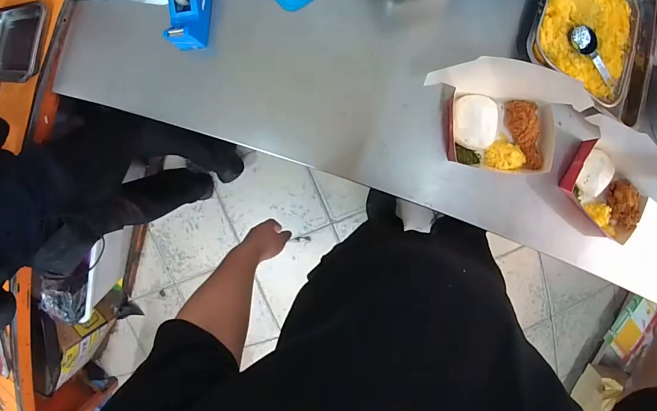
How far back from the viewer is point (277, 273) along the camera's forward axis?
1.60 m

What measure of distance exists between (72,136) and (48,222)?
0.34 meters

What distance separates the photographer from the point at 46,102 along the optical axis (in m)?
0.72

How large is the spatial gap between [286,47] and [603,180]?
0.63 m

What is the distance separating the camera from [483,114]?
549 millimetres

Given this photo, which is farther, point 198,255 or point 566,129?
point 198,255

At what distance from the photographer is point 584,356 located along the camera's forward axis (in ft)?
4.83

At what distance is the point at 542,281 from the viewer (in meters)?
1.48

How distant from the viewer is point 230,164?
1394 mm

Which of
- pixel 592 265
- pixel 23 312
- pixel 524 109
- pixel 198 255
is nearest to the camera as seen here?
pixel 524 109

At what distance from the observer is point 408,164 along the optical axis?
2.046ft

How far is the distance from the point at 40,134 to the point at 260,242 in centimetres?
68.8

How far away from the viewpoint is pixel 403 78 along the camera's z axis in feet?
2.02

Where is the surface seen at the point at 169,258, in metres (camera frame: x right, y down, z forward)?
(-0.767, 0.258, 1.668)

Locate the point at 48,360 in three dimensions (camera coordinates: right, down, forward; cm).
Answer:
(-124.5, 69.7, 120.1)

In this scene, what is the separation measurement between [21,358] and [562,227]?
162.5 cm

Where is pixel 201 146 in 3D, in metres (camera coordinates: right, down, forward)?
(-0.448, -0.214, 1.255)

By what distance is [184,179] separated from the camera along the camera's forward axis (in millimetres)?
1353

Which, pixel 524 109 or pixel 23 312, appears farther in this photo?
pixel 23 312

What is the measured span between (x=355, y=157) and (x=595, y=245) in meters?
0.53

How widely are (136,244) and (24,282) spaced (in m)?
0.77

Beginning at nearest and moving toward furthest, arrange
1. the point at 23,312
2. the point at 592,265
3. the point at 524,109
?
the point at 524,109, the point at 592,265, the point at 23,312

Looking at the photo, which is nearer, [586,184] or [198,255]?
[586,184]
